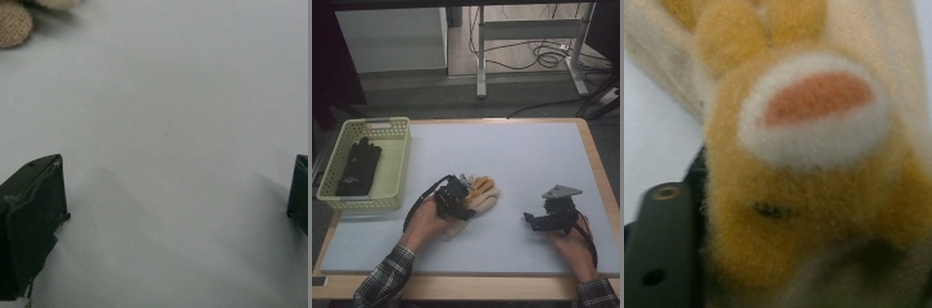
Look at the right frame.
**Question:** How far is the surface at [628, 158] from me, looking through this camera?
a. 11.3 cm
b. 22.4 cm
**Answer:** a.

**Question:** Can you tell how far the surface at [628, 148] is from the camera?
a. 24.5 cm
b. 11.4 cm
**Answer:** b.

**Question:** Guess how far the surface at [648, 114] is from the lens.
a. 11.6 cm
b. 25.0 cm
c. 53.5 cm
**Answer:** a.

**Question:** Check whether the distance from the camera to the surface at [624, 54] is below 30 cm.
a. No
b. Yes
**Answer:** b.

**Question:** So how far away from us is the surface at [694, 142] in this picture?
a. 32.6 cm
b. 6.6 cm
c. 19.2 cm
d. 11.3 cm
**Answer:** d.

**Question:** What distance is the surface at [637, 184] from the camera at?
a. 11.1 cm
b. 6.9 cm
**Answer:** a.

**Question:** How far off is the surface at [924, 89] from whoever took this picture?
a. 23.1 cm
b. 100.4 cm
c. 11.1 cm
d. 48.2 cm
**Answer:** c.

